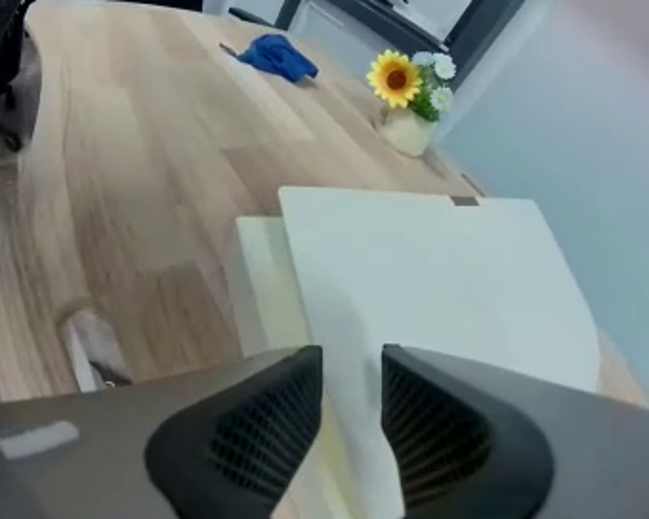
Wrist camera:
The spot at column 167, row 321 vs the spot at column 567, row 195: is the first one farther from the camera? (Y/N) N
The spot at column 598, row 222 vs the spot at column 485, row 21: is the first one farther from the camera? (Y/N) Y
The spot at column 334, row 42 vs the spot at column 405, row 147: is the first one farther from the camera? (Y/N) Y
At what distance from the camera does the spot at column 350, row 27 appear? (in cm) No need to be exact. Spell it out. Ninety-three centimetres
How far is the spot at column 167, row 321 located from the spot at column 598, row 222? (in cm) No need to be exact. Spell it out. One hundred eight centimetres
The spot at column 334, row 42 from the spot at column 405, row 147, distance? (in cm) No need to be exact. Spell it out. Ninety centimetres
